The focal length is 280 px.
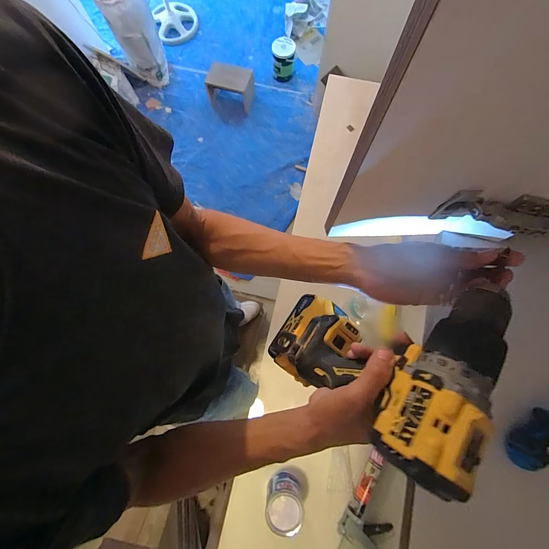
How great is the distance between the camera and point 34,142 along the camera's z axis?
160 mm

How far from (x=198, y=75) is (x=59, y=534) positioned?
2.823 m

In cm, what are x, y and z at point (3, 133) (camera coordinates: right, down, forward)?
(-14.2, -7.3, 14.8)

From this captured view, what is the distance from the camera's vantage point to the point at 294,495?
0.769m

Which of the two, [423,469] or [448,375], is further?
[448,375]

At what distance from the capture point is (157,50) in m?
2.142

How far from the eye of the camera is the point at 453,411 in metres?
0.205

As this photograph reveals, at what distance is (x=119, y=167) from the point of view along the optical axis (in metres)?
0.210

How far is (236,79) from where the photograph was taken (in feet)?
6.948

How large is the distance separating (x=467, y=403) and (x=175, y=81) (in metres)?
2.856

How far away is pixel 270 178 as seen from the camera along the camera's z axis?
211.1cm

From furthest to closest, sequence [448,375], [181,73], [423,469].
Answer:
[181,73]
[448,375]
[423,469]

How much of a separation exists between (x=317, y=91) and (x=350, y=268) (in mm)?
2509

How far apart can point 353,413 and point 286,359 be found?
0.399ft

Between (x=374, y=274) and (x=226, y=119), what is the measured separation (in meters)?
2.346

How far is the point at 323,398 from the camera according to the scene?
28.7 centimetres

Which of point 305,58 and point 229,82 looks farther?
point 305,58

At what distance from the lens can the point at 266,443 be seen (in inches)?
11.74

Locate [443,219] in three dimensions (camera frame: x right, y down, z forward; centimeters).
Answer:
(19.9, -6.5, 33.3)

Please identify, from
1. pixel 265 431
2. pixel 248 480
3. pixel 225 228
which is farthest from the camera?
pixel 248 480

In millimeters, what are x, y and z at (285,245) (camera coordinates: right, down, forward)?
(14, -36, 354)

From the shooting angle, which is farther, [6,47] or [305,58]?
[305,58]

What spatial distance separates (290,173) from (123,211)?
6.670ft
